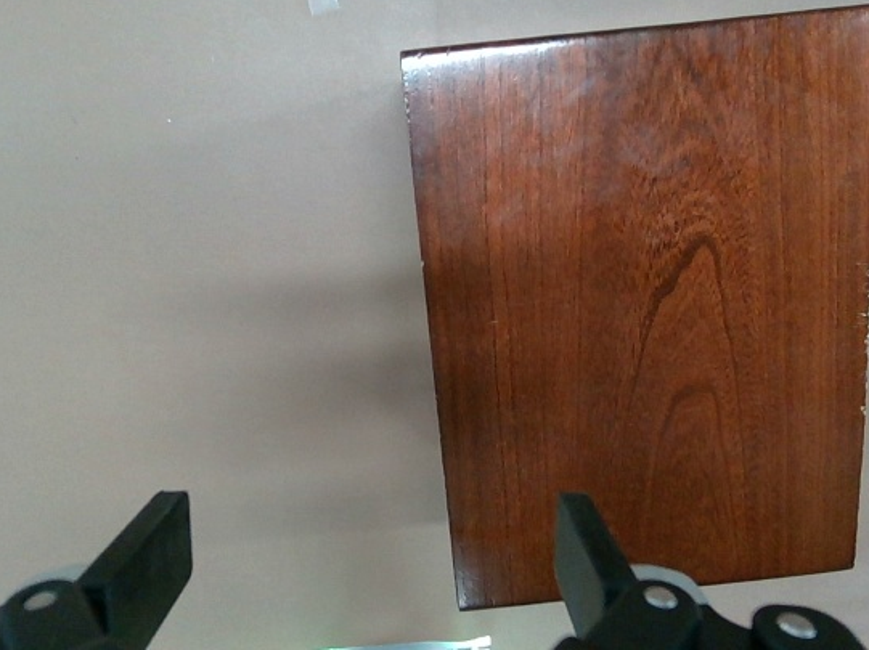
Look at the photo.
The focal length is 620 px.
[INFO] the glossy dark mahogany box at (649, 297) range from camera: 35.3cm
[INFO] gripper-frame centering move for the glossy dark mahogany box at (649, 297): Right by 14.4cm, up by 3.1cm
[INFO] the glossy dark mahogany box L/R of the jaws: Right
